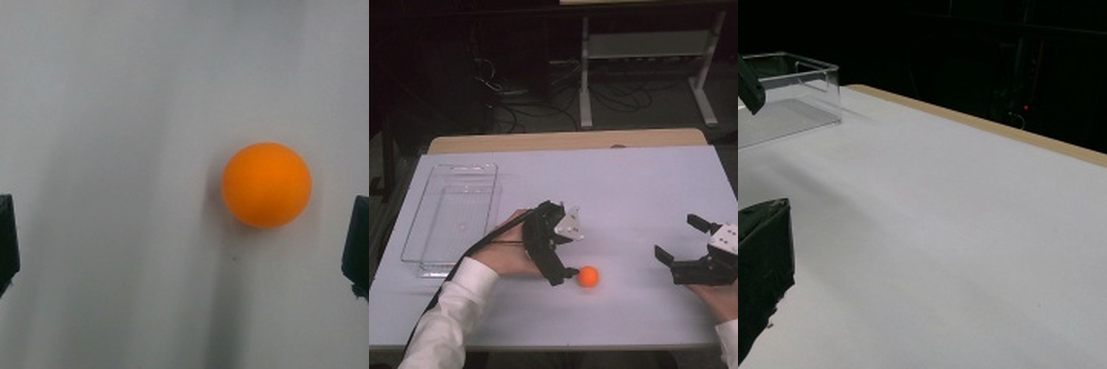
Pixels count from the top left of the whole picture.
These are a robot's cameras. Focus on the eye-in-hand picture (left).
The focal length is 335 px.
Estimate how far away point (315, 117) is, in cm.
18.1
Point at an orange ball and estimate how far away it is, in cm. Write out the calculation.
Position in the image: (266, 185)
Edges: (220, 185), (311, 185)
Apparent size = 311 - 220 = 91 px
Real size ~ 3.9 cm
Depth = focal length * real size / apparent size = 335 * 3.9 / 91 = 14.4 cm
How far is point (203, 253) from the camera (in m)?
0.18
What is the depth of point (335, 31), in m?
0.19
